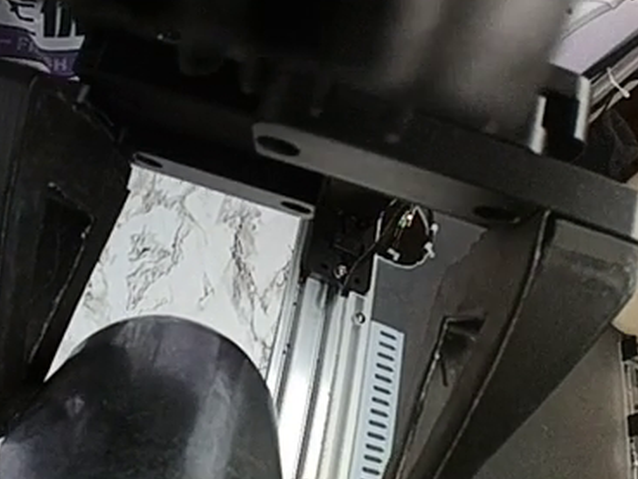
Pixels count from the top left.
(1) For this image, determine the depth of the surface at [11, 118].
(A) 0.099 metres
(B) 0.046 metres
(C) 0.010 metres
(D) 0.022 metres
Solution: (A) 0.099 metres
(2) Is distance camera to the surface at [434, 267] smaller than 1 metre?
(A) No
(B) Yes
Solution: (B) Yes
(3) For the surface at [504, 227] and the surface at [99, 222], whose distance to the camera is larger?
(A) the surface at [99, 222]
(B) the surface at [504, 227]
Solution: (A) the surface at [99, 222]
(4) Guess how far the surface at [548, 187] is from the lens.
(A) 0.308 metres
(B) 0.095 metres
(C) 0.141 metres
(D) 0.208 metres
Solution: (B) 0.095 metres
(5) Tell me how far into the scene the surface at [293, 239] sits, measured from the camera.
(A) 0.244 metres
(B) 0.536 metres
Solution: (B) 0.536 metres
(6) How far away does the surface at [320, 300] sit from the point where this was shot?
(A) 0.522 metres
(B) 0.865 metres
(C) 0.315 metres
Solution: (A) 0.522 metres
(7) how far between the surface at [504, 227] and the surface at [548, 187]
Solution: 0.016 metres.
